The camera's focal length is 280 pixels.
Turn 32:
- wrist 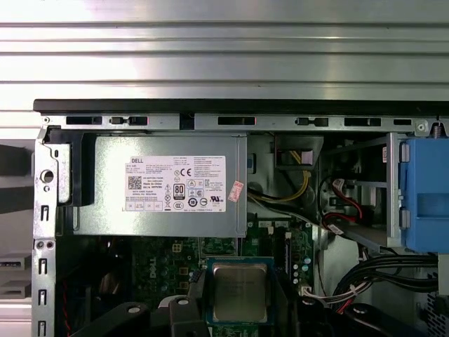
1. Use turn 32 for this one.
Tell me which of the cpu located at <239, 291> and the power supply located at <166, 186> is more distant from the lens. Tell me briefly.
The power supply sits farther back.
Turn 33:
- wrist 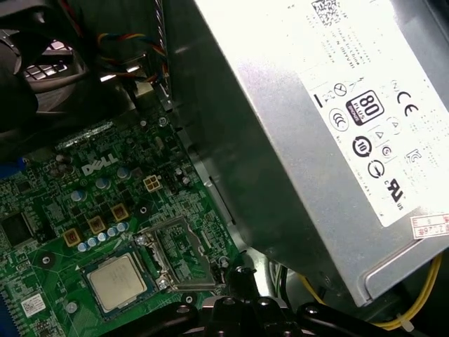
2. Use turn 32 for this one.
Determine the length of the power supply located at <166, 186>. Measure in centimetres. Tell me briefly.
I make the power supply located at <166, 186> about 11.5 centimetres.
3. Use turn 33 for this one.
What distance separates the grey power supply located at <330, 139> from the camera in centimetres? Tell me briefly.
8.6 centimetres.
